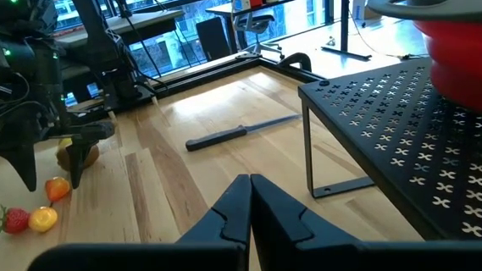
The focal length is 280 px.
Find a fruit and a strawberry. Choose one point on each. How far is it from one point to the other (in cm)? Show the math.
Fruit: pixel (44, 216), depth ≈ 35.5 cm
Strawberry: pixel (15, 216), depth ≈ 36.3 cm
Gap in the image plane ≈ 4.5 cm
Depth gap = 36.3 − 35.5 = 0.8 cm
Distance = √(gap in the image plane² + depth gap²) = √(4.5² + 0.8²) = 4.6 cm
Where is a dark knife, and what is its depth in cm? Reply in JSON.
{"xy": [220, 136], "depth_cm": 46.8}
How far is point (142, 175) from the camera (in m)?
0.430
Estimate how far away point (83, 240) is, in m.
0.334
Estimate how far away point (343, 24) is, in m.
3.175
